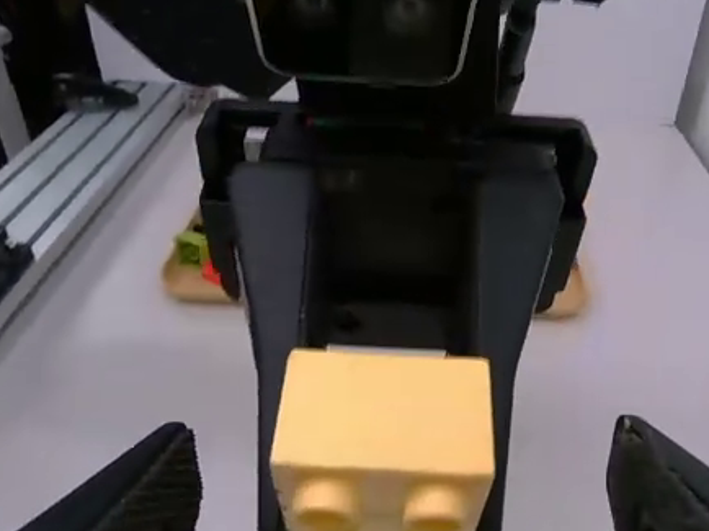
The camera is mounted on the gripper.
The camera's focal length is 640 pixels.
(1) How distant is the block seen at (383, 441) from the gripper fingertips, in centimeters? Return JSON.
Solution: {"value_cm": 0.5}
